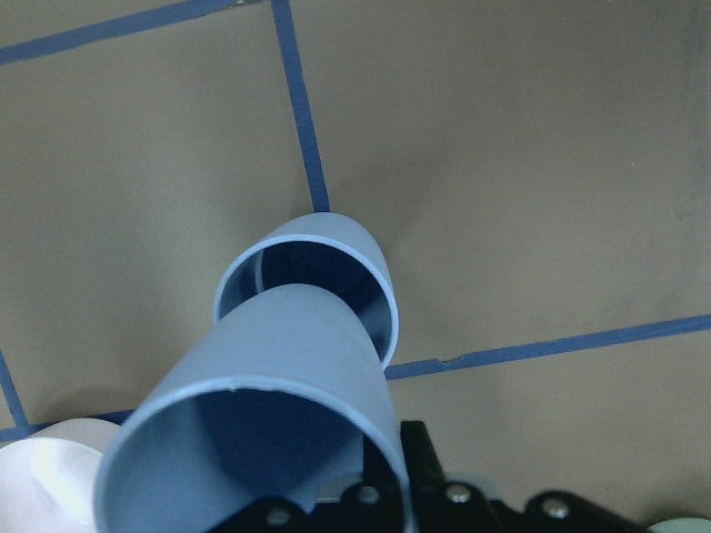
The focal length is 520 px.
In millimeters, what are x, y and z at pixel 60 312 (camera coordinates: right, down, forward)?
(-196, 30, 339)

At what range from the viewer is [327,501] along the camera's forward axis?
0.115 meters

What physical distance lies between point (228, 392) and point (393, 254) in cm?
14.5

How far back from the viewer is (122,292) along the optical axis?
1.095ft

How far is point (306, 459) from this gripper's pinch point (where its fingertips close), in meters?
0.049

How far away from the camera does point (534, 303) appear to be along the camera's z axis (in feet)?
1.049

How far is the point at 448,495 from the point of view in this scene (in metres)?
0.112

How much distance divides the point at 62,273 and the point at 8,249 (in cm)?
3.8

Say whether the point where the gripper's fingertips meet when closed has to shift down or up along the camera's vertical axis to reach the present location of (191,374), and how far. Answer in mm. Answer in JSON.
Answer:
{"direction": "up", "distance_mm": 30}

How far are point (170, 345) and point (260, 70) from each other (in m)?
0.184

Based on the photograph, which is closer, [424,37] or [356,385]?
[356,385]

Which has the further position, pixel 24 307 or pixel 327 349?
pixel 24 307

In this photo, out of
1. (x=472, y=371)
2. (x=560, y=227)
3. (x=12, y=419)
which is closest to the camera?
(x=560, y=227)

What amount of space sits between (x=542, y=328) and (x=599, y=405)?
0.218 ft

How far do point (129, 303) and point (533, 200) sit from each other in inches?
10.29

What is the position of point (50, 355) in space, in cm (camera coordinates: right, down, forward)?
(-20.7, 6.0, 34.7)

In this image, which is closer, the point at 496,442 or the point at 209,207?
the point at 209,207

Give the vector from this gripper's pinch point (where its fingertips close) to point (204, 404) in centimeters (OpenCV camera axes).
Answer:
(-6.9, -0.6, 3.3)

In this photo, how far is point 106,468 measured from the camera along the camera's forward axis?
0.439 feet

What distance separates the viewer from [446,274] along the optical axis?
319 mm

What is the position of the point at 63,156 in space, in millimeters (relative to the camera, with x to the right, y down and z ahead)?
(-179, -67, 314)

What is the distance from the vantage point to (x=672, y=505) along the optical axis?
348 mm

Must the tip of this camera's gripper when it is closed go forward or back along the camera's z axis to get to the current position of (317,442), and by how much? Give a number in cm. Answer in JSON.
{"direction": "forward", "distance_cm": 4.0}

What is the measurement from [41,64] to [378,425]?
0.301m

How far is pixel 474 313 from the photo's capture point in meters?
0.323

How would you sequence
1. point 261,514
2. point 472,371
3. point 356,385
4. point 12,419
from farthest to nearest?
point 12,419, point 472,371, point 356,385, point 261,514

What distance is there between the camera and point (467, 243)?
0.313 meters
